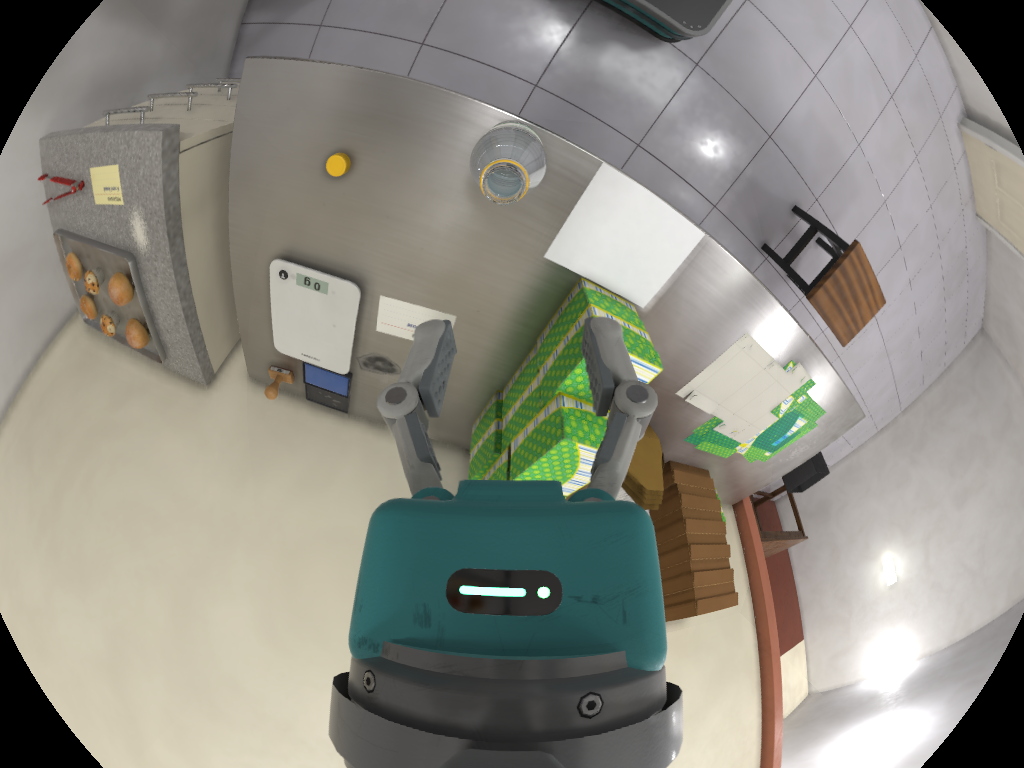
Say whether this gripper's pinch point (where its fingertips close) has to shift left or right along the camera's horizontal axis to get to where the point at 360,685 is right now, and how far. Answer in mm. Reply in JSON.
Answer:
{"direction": "left", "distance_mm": 26}

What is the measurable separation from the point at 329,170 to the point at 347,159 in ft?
0.090

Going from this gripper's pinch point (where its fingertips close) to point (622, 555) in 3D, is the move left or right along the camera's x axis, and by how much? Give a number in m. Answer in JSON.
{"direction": "right", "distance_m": 0.017}

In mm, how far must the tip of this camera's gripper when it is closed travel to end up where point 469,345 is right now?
456

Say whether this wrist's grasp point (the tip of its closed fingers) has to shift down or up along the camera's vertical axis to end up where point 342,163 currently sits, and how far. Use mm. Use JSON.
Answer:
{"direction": "up", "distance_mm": 261}

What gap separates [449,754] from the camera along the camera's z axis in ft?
0.071

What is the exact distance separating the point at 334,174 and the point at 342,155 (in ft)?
0.089

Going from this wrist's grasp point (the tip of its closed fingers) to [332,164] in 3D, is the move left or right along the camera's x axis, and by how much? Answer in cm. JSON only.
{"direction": "left", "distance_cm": 22.8}

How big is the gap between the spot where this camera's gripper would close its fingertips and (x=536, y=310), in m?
0.403

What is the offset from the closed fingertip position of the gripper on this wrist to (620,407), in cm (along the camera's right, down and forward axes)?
(2.8, 2.0, -2.9)

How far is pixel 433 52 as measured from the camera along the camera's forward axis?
0.679 m

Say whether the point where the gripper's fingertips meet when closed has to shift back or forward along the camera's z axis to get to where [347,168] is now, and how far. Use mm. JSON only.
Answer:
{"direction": "forward", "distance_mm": 212}

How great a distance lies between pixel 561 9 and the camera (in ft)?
1.836

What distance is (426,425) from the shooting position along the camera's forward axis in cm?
10.4

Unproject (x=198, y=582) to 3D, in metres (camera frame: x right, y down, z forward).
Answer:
(-0.578, 0.366, 0.350)

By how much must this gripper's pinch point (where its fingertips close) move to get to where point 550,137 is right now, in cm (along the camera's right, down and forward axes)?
(4.2, -27.2, 19.8)

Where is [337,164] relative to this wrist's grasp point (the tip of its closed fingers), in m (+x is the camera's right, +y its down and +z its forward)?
(-0.220, -0.261, 0.202)

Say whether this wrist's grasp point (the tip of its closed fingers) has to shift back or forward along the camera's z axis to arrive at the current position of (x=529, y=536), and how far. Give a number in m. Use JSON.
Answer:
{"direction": "back", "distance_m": 0.065}

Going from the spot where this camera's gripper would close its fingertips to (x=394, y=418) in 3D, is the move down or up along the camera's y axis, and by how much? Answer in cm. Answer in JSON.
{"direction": "down", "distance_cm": 2.3}

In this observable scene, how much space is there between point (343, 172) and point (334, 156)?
0.084 feet
